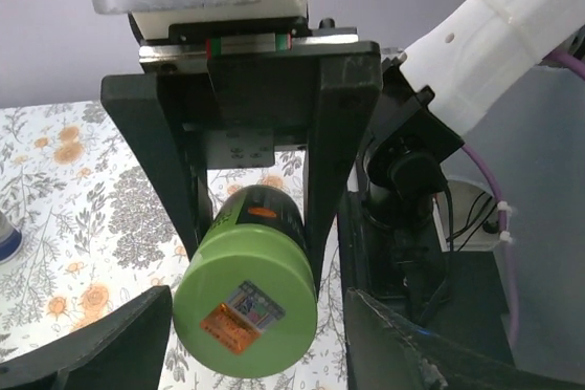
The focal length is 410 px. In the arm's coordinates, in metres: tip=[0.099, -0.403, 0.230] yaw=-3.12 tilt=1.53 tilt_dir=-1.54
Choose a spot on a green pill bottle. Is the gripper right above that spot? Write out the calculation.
Green pill bottle: at (245, 296)
Spot straight below the gripper: (258, 297)
Gap right in the image ≈ -0.002 m
Gap up in the image ≈ -0.008 m
Image right, in the arm's axes = (cos(yaw), sin(yaw)) = (cos(-3.12), sin(-3.12)) = (-1.000, -0.022)
Image up, in the arm's axes = (-sin(yaw), cos(yaw)) = (0.022, -1.000)
Move = gap right × image right + gap up × image up = -0.002 × (-1.000, -0.022) + (-0.008) × (0.022, -1.000) = (0.002, 0.008) m
Target = tip + move = (0.099, -0.403) + (0.002, 0.008) = (0.101, -0.395) m
Length of the move = √(0.002² + 0.008²) = 0.008 m
Lined up (within 0.02 m)? 0.008 < 0.02, so yes
